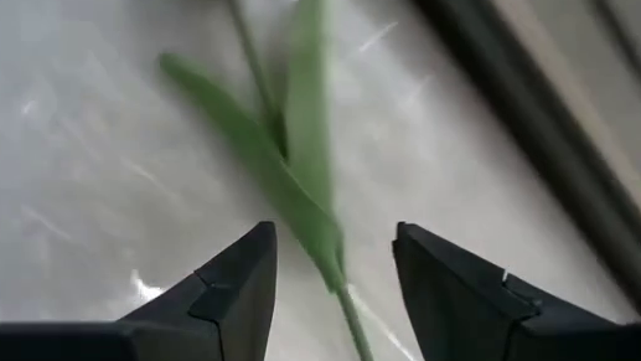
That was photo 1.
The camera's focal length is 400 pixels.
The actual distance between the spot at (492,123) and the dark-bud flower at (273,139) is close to 0.094 metres.
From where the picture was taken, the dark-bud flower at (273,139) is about 0.142 metres away.
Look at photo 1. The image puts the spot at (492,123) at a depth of 0.170 metres.
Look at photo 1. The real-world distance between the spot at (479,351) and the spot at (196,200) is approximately 0.100 metres.
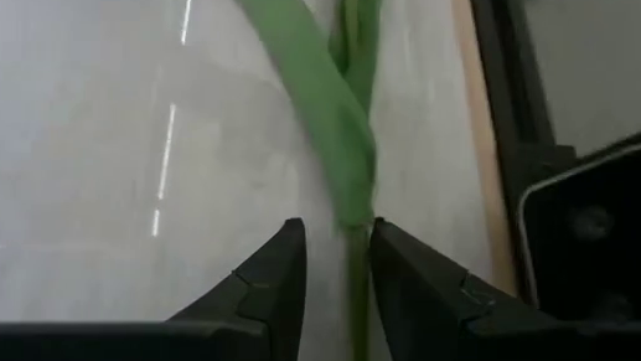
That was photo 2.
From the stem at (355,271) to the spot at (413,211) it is 0.026 metres.
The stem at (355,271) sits 0.111 metres from the camera.
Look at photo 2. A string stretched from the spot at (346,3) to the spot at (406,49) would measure 0.026 metres.
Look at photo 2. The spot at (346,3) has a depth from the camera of 0.134 metres.
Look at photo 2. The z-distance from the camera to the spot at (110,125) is 0.117 metres.
